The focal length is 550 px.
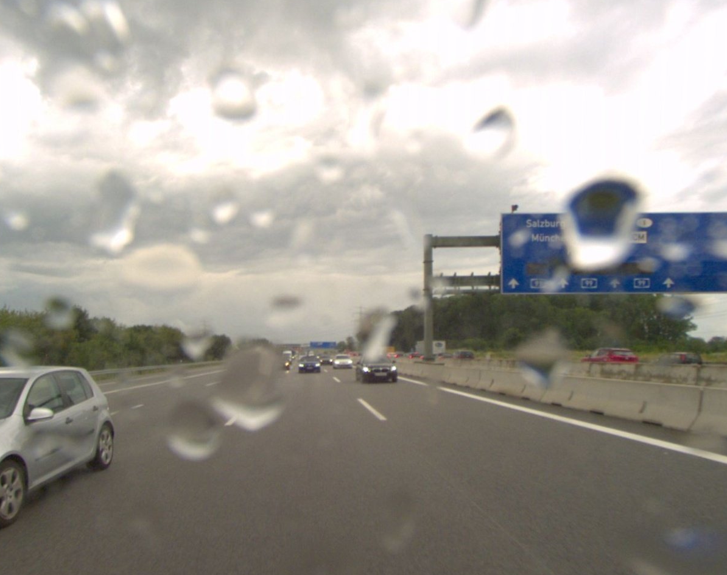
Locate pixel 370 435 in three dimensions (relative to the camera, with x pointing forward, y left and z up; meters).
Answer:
(10.70, -0.08, -2.94)

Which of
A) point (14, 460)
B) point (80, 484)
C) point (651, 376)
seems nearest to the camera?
point (14, 460)

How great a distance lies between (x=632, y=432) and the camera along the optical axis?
10706 mm

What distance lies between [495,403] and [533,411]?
7.41 ft

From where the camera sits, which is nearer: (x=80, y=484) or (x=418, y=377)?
(x=80, y=484)

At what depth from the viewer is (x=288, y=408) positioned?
16.2 meters

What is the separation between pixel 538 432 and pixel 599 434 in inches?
41.5

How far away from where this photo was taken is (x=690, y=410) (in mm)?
10031

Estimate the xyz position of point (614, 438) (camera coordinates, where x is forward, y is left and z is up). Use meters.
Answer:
(10.01, -4.34, -2.70)

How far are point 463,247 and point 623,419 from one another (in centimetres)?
3128

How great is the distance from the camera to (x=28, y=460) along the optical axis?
510cm

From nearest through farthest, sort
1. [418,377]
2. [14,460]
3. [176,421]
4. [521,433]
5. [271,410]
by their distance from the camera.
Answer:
[14,460], [521,433], [176,421], [271,410], [418,377]

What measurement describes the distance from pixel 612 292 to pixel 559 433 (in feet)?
109

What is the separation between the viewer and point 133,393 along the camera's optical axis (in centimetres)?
2452

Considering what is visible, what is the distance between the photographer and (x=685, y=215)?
4210 centimetres

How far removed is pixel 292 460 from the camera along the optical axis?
8.24 meters

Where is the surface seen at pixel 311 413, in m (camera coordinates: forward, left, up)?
(14.89, 1.52, -3.48)

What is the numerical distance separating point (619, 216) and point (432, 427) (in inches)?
1364

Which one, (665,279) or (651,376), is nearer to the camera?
(651,376)

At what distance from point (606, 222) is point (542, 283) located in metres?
6.17

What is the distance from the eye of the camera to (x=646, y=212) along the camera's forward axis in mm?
43752

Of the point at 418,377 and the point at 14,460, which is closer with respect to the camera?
the point at 14,460

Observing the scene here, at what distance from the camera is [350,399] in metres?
19.0
